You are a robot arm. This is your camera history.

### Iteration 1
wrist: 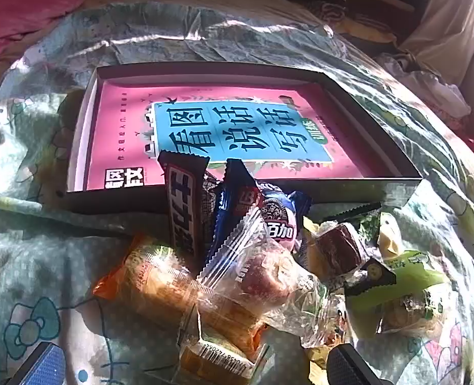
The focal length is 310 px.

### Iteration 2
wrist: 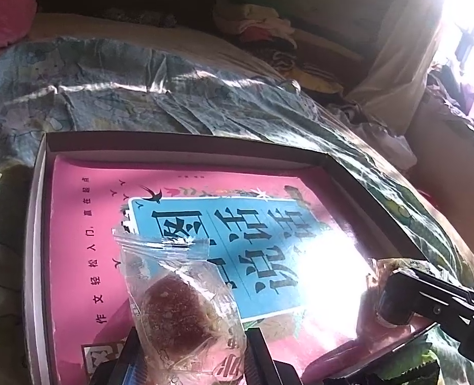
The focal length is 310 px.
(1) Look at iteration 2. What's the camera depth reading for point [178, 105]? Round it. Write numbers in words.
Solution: Forty-three centimetres.
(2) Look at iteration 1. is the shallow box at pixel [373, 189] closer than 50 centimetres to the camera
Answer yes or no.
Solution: Yes.
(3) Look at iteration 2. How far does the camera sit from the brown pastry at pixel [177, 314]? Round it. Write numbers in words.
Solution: Ten centimetres.
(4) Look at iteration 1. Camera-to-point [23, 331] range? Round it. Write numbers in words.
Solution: Fourteen centimetres.
